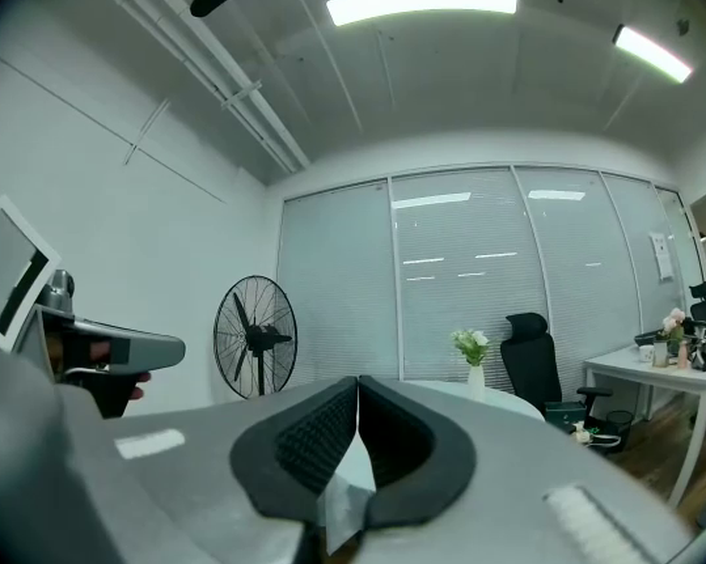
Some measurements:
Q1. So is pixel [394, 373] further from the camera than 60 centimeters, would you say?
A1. Yes

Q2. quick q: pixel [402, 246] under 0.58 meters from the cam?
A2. No

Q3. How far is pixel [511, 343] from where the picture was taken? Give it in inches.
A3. ~38.1 inches

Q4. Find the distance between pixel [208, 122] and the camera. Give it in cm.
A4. ~129.8 centimeters

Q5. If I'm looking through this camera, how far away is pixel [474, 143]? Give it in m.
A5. ~1.425 meters

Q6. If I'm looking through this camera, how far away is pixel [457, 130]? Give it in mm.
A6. ~1498 millimeters

